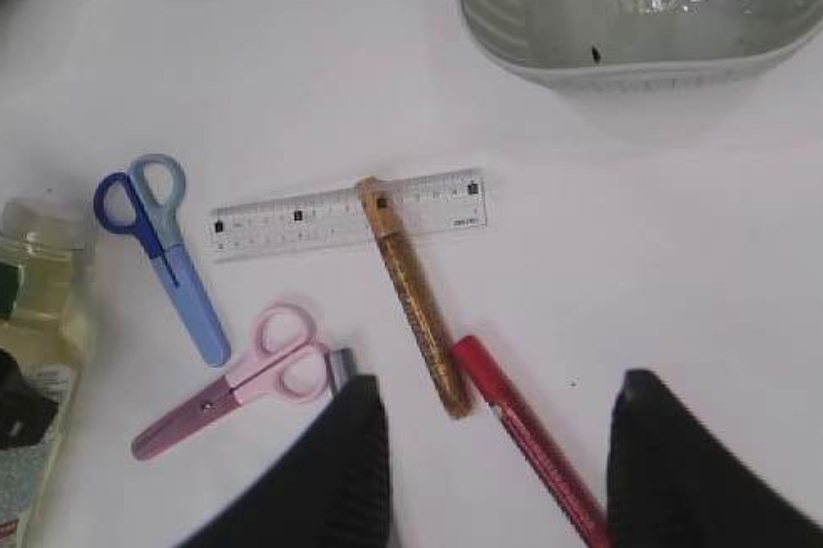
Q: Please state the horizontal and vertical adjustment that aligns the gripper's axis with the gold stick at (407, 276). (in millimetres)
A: It's 39 mm to the left and 121 mm down.
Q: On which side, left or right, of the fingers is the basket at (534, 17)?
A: The answer is right.
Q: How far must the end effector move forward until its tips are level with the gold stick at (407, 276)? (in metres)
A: Approx. 0.26 m.
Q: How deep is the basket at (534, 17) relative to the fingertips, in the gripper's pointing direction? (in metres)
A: 0.31 m forward.
